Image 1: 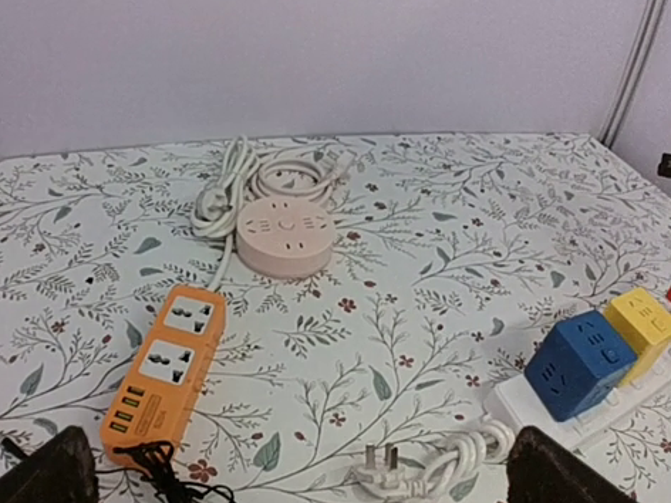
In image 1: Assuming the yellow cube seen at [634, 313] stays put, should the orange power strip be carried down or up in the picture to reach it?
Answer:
up
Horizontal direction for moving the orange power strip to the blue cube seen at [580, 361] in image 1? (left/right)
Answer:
right
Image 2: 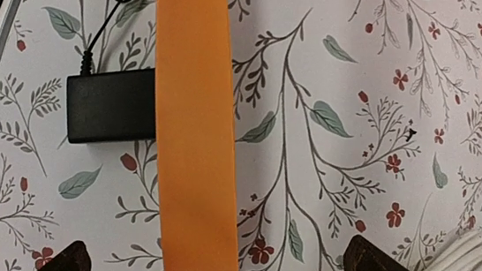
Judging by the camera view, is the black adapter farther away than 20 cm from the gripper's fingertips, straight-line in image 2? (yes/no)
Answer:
no
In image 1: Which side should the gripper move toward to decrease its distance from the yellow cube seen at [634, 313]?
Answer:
right
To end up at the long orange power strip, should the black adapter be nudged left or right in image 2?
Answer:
right
